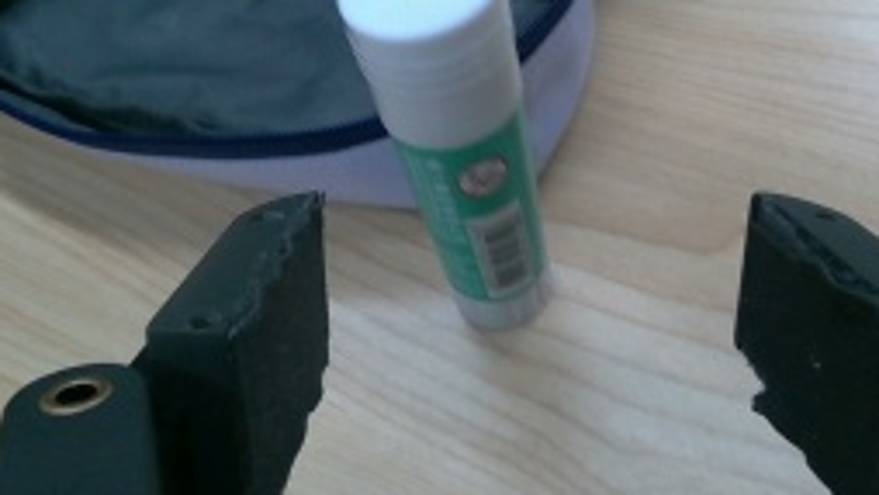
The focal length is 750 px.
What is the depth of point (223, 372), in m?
0.07
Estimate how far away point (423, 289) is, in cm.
19.4
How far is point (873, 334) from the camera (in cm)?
7.4
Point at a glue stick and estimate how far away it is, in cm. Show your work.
Position in the image: (455, 126)
Opposite edges: (397, 147), (523, 111)
Size in pixels = sqrt((523 - 397)^2 + (147 - 111)^2) = 131 px
True size: about 2.2 cm
Distance = focal length * true size / size in pixels = 750 * 2.2 / 131 = 12.6 cm
